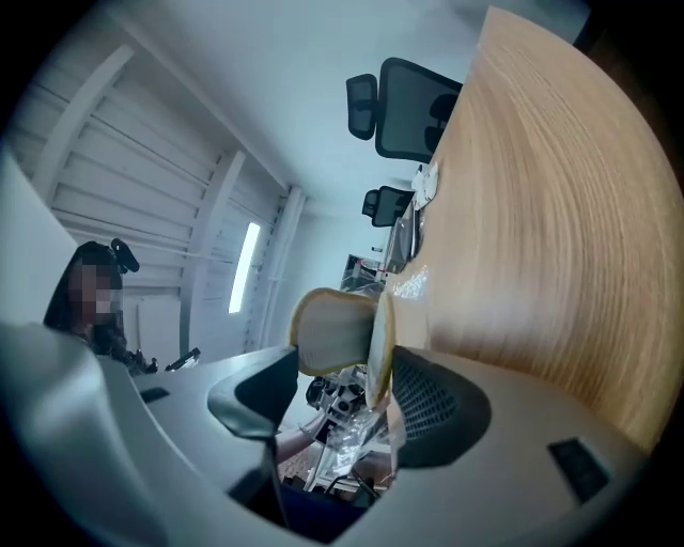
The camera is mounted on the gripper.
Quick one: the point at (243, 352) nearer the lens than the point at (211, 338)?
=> No.
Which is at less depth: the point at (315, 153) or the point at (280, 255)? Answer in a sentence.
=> That would be the point at (315, 153).
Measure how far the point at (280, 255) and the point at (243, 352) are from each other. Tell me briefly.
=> Just about 237 cm.
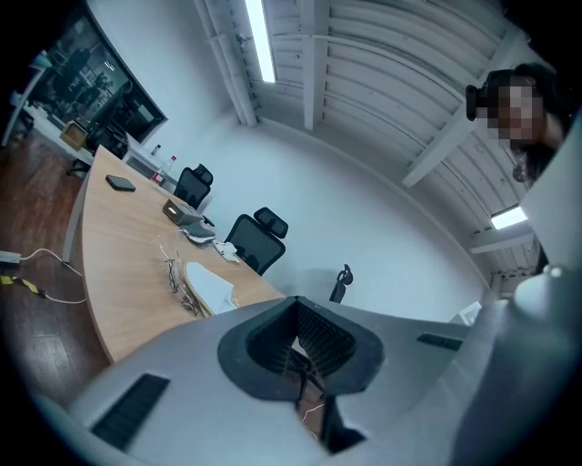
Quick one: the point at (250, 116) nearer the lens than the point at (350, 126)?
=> No.
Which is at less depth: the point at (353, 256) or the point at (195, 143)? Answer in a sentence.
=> That would be the point at (353, 256).
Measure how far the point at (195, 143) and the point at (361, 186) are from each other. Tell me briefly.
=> Just about 311 cm.
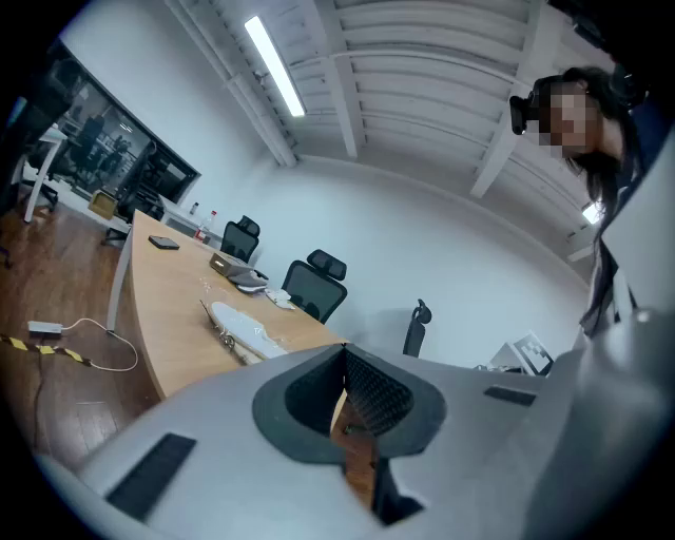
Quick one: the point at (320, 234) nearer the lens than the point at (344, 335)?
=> No.
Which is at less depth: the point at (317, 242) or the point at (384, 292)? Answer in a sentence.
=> That would be the point at (384, 292).
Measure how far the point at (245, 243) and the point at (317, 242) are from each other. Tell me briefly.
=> Just about 94 cm.
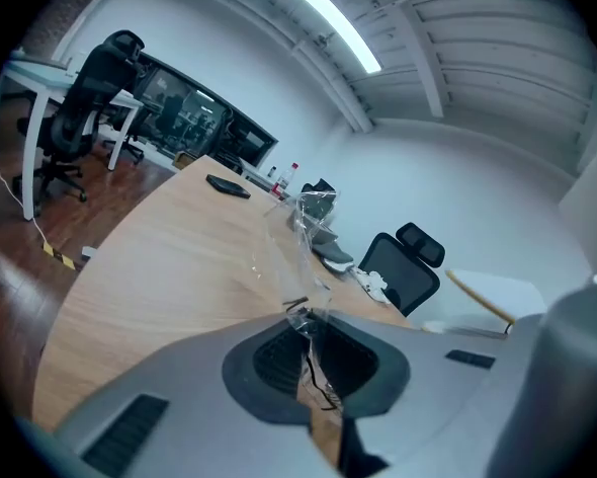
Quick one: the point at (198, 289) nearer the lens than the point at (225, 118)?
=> Yes.
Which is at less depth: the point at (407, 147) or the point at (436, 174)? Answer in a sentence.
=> That would be the point at (436, 174).
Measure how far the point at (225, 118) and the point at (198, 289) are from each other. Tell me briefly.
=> Just about 281 cm.
